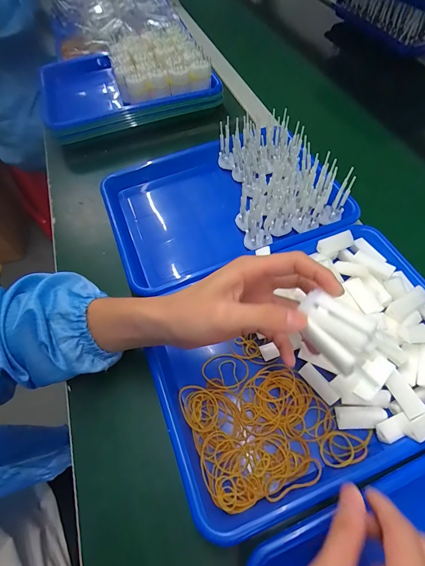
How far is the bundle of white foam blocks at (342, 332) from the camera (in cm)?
22.9
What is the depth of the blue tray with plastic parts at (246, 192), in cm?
46.9
